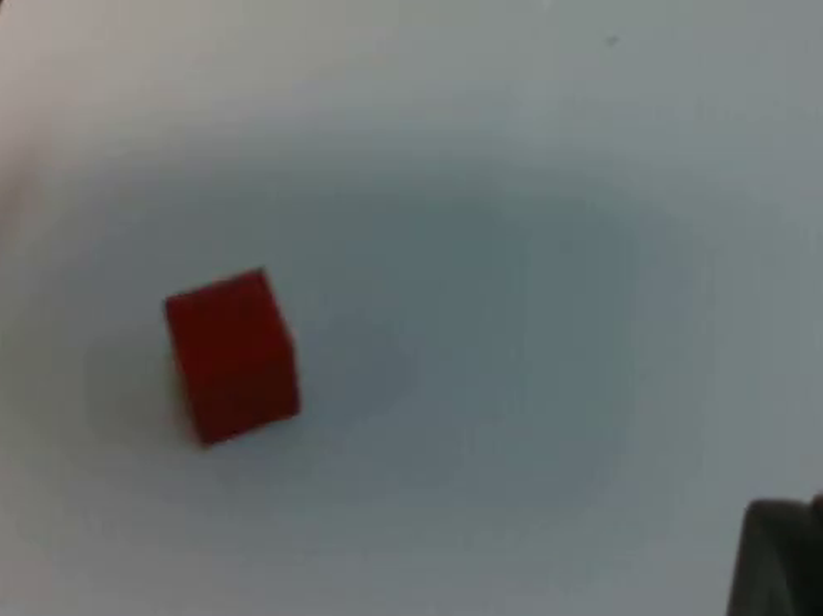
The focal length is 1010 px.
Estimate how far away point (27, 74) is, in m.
0.682
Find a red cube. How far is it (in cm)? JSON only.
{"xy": [234, 351], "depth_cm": 45.4}
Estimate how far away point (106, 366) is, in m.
0.512
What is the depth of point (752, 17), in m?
0.709
